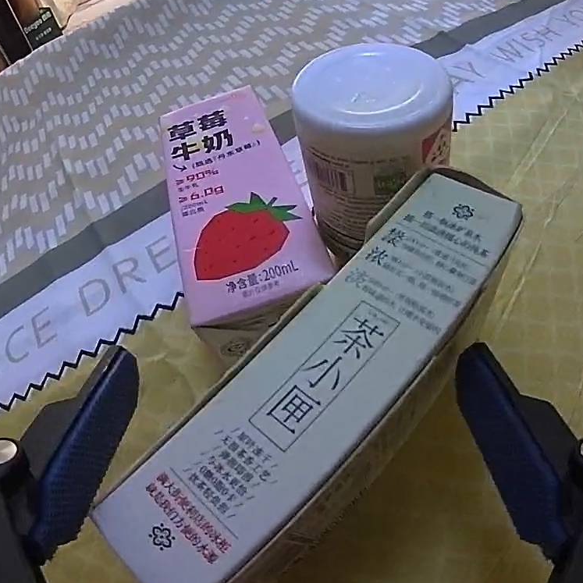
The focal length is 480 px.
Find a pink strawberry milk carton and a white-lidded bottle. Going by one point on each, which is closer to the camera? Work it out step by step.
Pink strawberry milk carton: pixel (245, 225), depth ≈ 16.2 cm
White-lidded bottle: pixel (374, 139), depth ≈ 11.7 cm
Comparison: 11.7 < 16.2
Answer: white-lidded bottle
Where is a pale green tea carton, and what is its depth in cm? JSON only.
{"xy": [327, 396], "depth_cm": 8.7}
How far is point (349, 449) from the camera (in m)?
0.080
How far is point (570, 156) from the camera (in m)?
0.205
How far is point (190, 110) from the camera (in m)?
0.216
